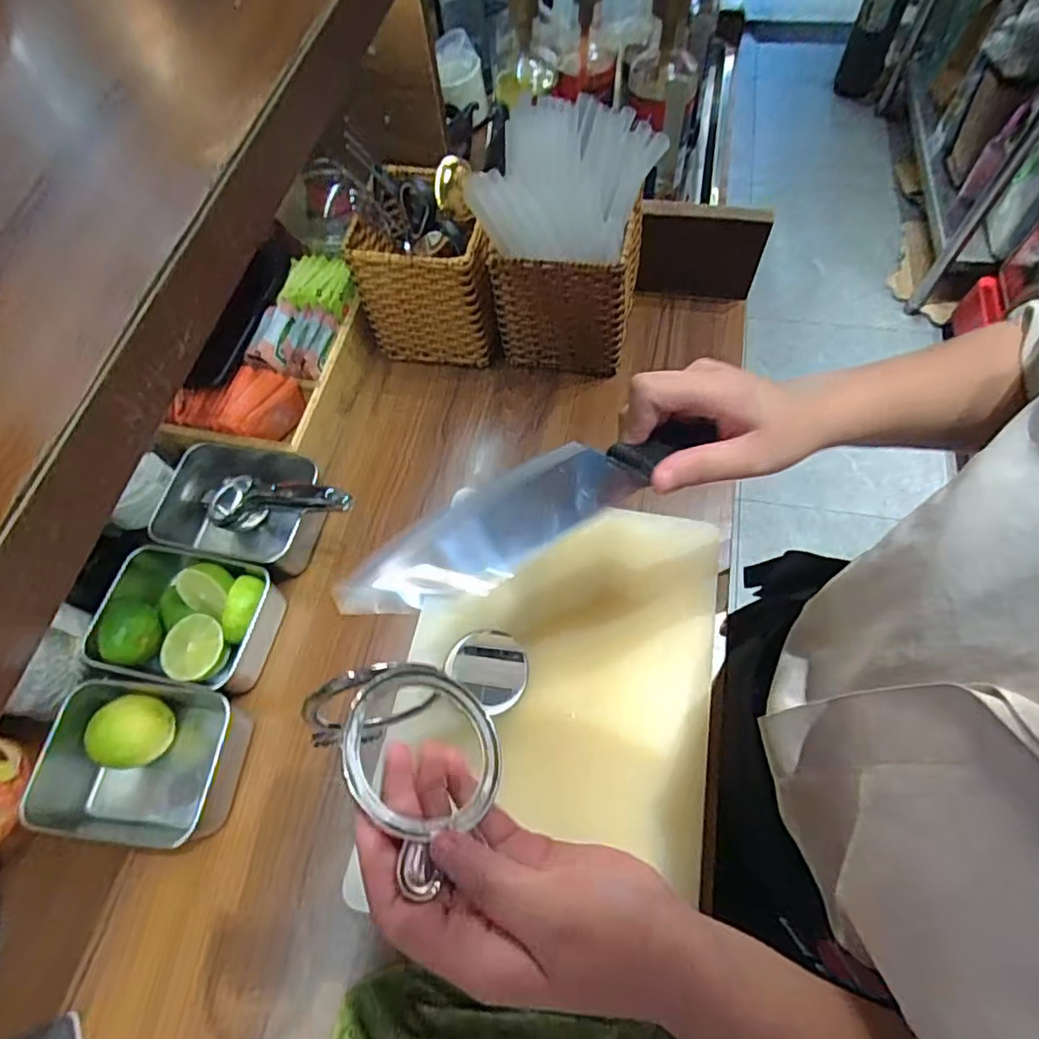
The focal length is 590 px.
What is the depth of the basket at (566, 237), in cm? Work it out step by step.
Edges: (582, 96), (582, 376)
Real size ≈ 26.7 cm
Apparent size = 376 - 96 = 280 px
Depth = focal length · real size / apparent size = 590 · 26.7 / 280 = 56.3 cm
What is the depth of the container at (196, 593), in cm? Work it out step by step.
Edges: (102, 602), (275, 639)
Real size ≈ 15.1 cm
Apparent size = √((275 - 102)² + (639 - 602)²) = 177 px
Depth = focal length · real size / apparent size = 590 · 15.1 / 177 = 50.3 cm
